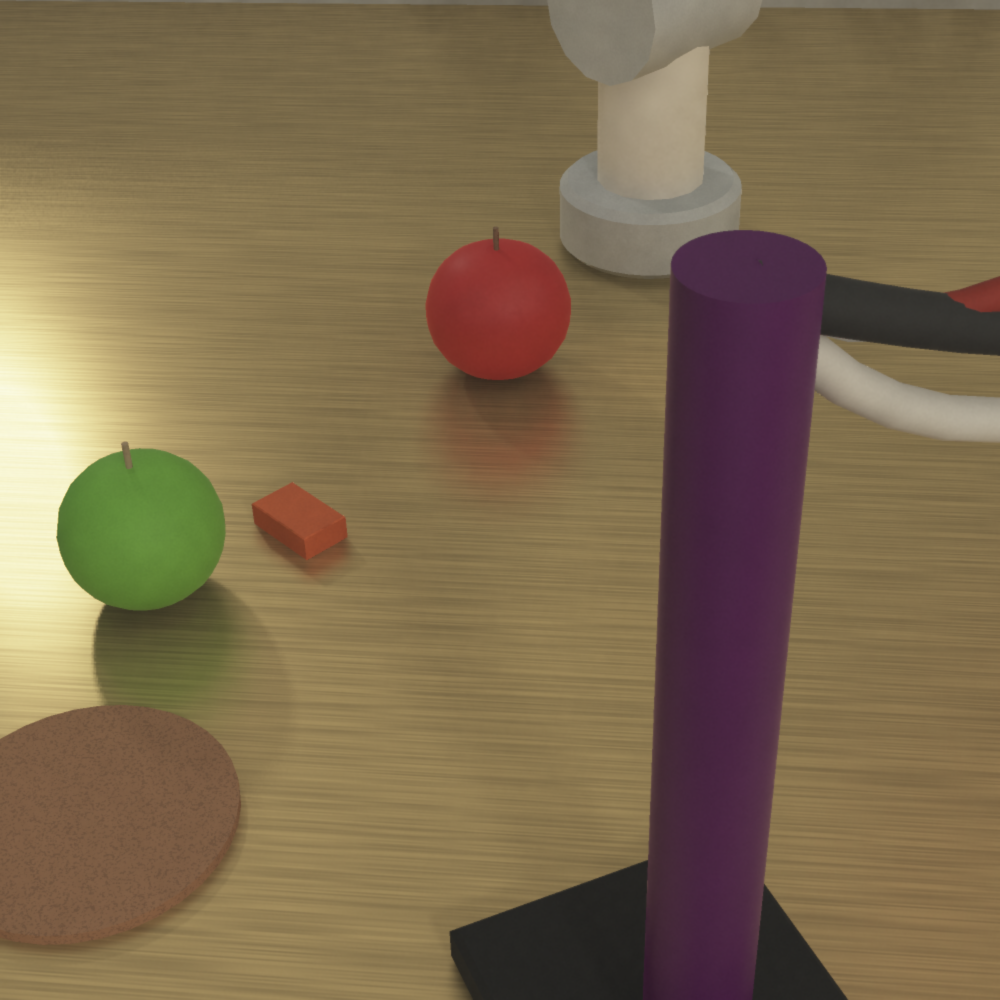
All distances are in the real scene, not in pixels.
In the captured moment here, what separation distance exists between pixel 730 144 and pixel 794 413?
0.651 meters

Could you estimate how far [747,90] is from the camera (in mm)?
979

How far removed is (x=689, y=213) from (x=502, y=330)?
142mm

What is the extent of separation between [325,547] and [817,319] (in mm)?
361

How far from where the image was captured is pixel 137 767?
1.739ft

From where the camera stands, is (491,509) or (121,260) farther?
(121,260)

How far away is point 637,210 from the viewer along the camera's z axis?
776 mm

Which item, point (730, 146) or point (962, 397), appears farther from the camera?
point (730, 146)

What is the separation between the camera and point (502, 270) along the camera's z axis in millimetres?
687

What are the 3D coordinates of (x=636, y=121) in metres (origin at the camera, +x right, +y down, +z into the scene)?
(0.064, -0.178, 0.763)

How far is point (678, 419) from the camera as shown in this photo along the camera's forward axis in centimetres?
30.3

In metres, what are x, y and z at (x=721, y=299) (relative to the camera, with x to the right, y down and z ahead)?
(0.039, -0.035, 0.282)

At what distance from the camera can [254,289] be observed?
0.796 m

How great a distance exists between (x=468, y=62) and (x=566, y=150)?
0.488ft

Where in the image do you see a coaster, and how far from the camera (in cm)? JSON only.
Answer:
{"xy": [108, 820], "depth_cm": 51.2}

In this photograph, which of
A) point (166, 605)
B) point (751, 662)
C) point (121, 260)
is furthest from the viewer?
point (121, 260)

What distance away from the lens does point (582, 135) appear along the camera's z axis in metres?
0.933

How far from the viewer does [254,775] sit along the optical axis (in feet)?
1.742
